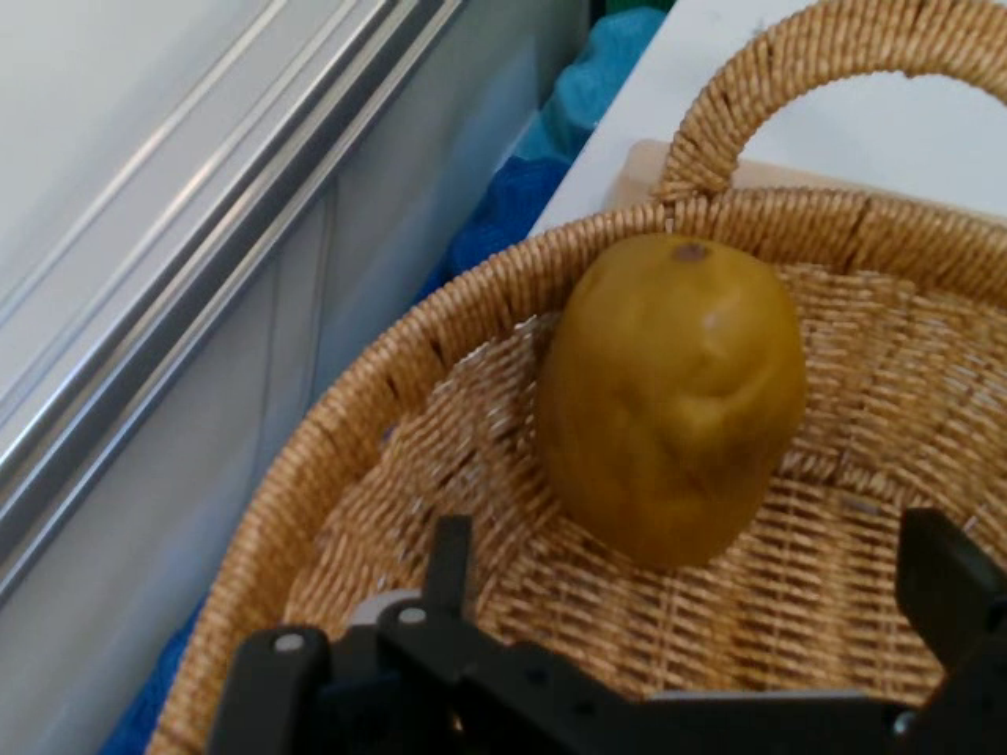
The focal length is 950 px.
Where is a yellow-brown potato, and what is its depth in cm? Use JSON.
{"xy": [672, 395], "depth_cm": 21.0}
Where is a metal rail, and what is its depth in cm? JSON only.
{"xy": [189, 298], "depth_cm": 39.1}
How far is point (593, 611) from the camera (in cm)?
26.7
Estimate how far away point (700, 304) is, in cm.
20.9
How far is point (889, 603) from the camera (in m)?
0.262
